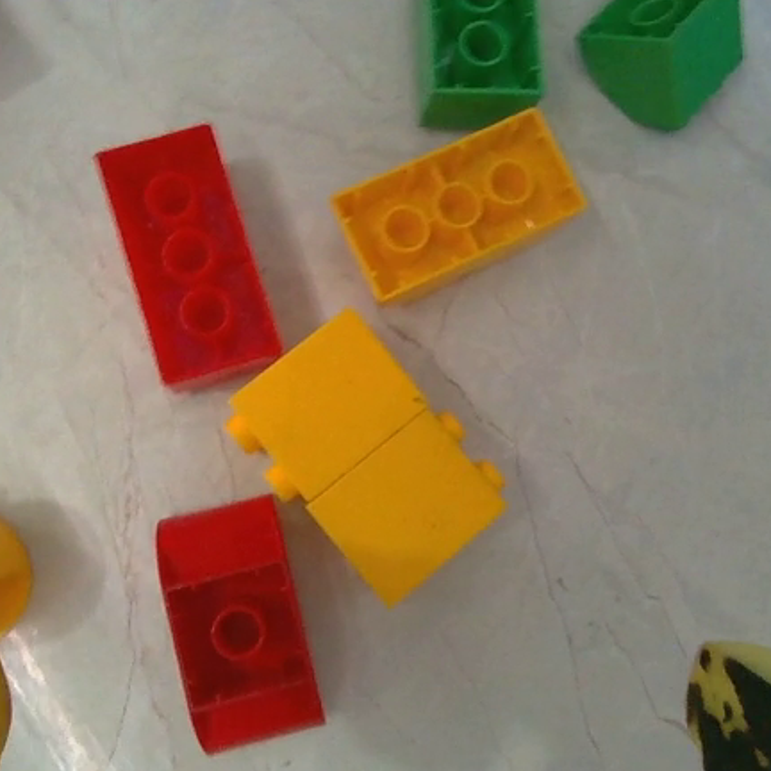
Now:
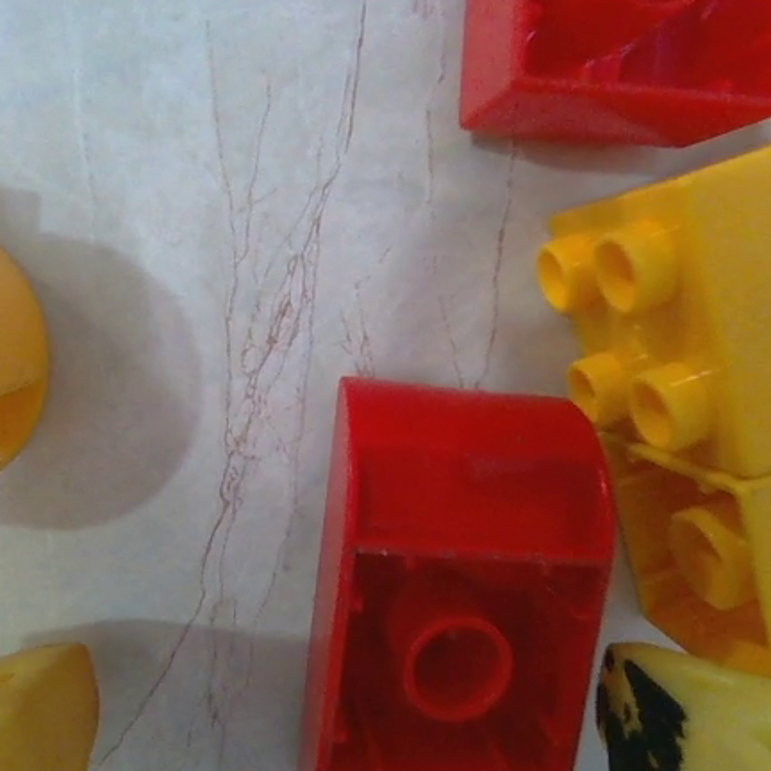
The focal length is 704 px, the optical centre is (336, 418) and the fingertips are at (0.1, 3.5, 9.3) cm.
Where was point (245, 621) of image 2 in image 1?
[159, 658]
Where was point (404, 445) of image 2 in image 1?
[183, 540]
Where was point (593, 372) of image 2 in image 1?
[269, 477]
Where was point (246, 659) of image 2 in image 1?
[166, 678]
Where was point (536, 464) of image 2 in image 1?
[244, 527]
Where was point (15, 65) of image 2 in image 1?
out of view
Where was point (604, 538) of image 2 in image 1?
[277, 548]
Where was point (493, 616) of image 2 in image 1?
[249, 603]
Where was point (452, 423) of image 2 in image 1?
[203, 523]
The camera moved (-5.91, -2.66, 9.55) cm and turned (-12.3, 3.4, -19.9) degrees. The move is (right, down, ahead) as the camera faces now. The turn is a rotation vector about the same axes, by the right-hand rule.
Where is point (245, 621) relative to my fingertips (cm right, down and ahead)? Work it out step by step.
Match in image 1: (159, 658)
Lens distortion: small
Corrected for the turn = (159, 658) rotated by (12.3, -3.4, 19.9) degrees = (78, 425)
Shift in y = 425 - 621 = -196 px
Pixels from centre = 425 - 418 = 7 px
Depth = (focal length * move down - pixels from centre * move ahead) / shift = (704 * (-2.66) - 7 * 9.55) / (-196) = (-1872.64 - 66.85) / (-196) = -1939.49 / (-196) = 9.9 cm
Right of the camera = (x - centre x) * depth / focal length = (245 - 336) * 9.9 / 704 = -1.3 cm
Down from the camera = (y - centre y) * depth / focal length = (621 - 418) * 9.9 / 704 = 2.9 cm
From the fingertips = (right, down, depth) - fingertips = (-1.3, 2.9, 9.9) - (0.1, 3.5, 9.3) = (-1.4, -0.6, 0.6) cm
Is that point where the fingertips would close? maybe
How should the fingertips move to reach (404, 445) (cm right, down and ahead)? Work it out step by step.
Match in image 1: (183, 540)
Lens distortion: small
Corrected for the turn = (183, 540) rotated by (12.3, -3.4, 19.9) degrees = (134, 324)
Shift in x = 134 - 404 = -270 px
Pixels from centre = 134 - 336 = -202 px
Depth = (focal length * move right - pixels from centre * move ahead) / shift = (704 * (-5.91) - (-202) * 9.55) / (-270) = (-4160.64 - (-1929.1)) / (-270) = -2231.54 / (-270) = 8.3 cm
Right of the camera = (x - centre x) * depth / focal length = (404 - 336) * 8.3 / 704 = 0.8 cm
Down from the camera = (y - centre y) * depth / focal length = (445 - 418) * 8.3 / 704 = 0.3 cm
From the fingertips = (right, down, depth) - fingertips = (0.8, 0.3, 8.3) - (0.1, 3.5, 9.3) = (0.7, -3.2, -1.0) cm
Is that point where the fingertips would close? no
